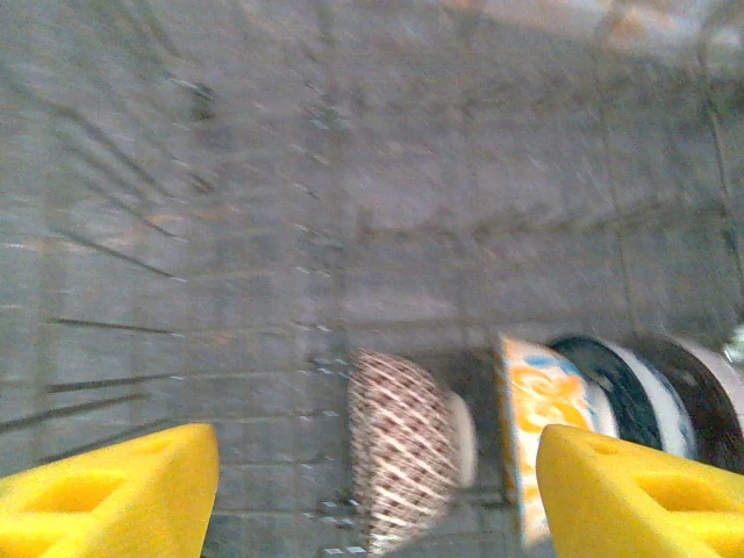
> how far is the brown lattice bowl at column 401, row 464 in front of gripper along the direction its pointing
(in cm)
It's 8.6 cm.
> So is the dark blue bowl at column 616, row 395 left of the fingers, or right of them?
Right, that's it.
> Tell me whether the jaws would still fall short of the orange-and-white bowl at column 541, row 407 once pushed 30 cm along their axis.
no
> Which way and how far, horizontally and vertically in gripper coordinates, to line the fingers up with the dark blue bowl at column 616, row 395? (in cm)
To line the gripper up with the dark blue bowl at column 616, row 395 in its own frame, it should move 12.7 cm right and 9.1 cm down.
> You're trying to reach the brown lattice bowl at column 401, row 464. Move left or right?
Right, judging by the image.
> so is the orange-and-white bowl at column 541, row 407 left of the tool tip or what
no
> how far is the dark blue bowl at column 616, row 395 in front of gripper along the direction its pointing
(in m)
It's 0.120 m.
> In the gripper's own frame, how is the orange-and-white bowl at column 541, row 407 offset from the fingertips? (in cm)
Move 8.1 cm right, 8.4 cm down and 10.4 cm forward.
